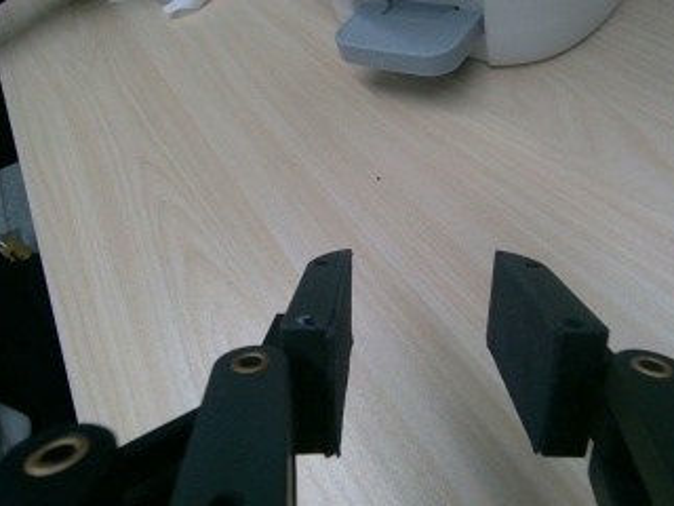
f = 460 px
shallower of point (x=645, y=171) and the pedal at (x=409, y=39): Point (x=645, y=171).
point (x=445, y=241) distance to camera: 0.181m.
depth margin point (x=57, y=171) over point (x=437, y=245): 0.109m.
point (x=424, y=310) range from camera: 0.168m.
